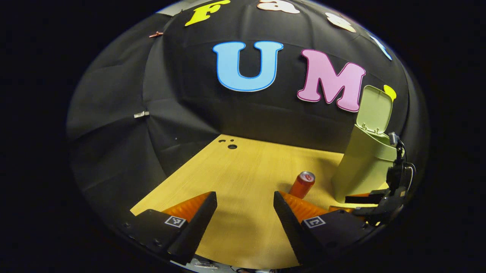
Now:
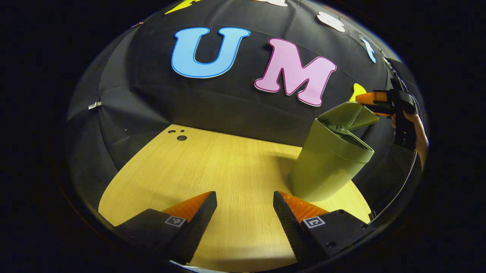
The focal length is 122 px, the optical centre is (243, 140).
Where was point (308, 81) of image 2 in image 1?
[344, 88]
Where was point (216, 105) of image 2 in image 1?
[264, 116]
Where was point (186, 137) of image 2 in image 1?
[236, 146]
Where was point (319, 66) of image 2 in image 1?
[351, 72]
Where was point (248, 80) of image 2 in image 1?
[290, 92]
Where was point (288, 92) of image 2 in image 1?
[328, 101]
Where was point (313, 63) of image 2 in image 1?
[345, 69]
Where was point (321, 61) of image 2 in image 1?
[351, 67]
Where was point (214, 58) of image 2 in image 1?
[258, 72]
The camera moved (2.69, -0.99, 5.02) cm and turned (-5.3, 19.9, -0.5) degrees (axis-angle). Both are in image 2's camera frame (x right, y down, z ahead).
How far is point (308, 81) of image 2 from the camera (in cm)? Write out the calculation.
Same point in image 1: (344, 88)
Lens distortion: too large to triangulate
Depth ≈ 44.5 cm
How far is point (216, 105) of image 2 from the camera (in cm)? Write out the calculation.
Same point in image 1: (264, 116)
Lens distortion: too large to triangulate
Depth ≈ 55.5 cm
